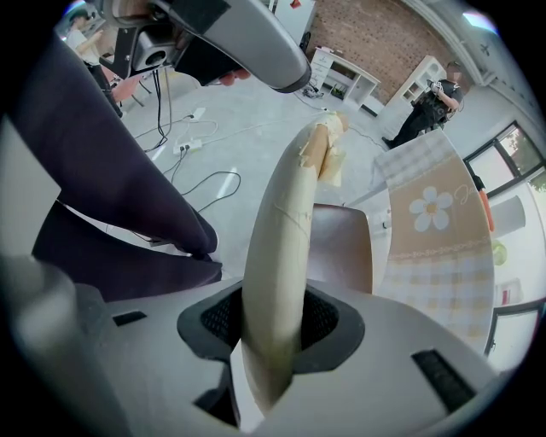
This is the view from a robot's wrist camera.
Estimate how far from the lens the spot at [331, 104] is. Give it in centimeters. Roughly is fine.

158

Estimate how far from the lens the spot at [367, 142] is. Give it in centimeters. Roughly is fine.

143

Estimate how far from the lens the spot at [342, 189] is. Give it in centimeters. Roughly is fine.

100

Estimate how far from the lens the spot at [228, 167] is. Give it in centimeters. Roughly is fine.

81

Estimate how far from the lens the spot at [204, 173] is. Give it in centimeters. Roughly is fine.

75

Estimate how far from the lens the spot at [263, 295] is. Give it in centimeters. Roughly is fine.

6

